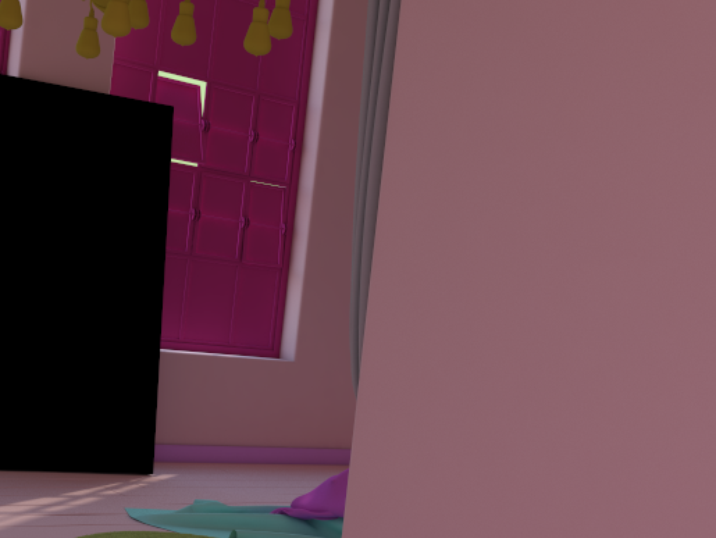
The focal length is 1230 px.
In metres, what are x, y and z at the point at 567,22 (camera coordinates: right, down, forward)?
(0.48, -0.56, 2.82)

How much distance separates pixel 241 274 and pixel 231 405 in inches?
35.6

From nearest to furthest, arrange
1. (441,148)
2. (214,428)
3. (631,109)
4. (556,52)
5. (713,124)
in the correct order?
(713,124) < (631,109) < (556,52) < (441,148) < (214,428)

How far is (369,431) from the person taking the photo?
3.26m

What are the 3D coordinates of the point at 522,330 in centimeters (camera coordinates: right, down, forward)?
(38, 14, 282)

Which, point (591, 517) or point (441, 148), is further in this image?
point (441, 148)

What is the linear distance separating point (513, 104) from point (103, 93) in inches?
197

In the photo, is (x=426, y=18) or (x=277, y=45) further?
(x=277, y=45)

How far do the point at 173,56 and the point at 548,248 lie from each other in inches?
228

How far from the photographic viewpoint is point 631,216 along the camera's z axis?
102 inches

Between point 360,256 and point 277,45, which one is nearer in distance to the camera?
point 360,256

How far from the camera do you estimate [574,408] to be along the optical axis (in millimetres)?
2654

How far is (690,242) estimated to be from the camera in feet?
8.03

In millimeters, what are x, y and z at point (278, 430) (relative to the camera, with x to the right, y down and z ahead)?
(-537, 1103, 8467)

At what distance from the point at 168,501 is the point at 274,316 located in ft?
7.90

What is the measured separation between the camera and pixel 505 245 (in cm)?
290

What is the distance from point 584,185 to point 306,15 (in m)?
6.29

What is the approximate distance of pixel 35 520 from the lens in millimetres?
5585

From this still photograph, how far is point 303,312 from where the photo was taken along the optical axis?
8557mm

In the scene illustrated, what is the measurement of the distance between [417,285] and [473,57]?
59cm

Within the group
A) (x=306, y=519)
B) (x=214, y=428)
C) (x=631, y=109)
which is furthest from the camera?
(x=214, y=428)

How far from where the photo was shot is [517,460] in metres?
2.78

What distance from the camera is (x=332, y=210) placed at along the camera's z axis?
341 inches
